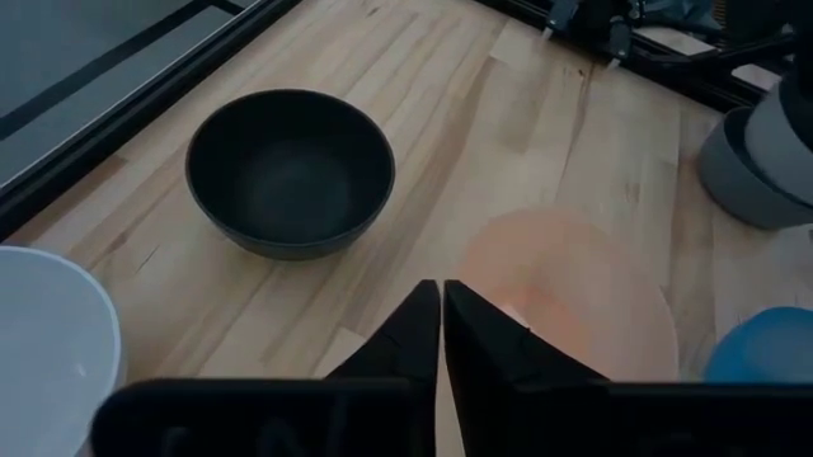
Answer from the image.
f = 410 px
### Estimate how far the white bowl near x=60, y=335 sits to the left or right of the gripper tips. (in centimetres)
left 24.4cm

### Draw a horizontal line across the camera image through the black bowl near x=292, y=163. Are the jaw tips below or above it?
below

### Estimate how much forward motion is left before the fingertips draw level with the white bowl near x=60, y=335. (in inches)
5.3in

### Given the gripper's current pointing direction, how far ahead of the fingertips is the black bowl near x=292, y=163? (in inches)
10.5in

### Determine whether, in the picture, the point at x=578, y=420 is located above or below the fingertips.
below

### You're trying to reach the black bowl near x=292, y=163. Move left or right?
left

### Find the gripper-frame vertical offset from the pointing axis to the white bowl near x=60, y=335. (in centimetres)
down 10.2cm

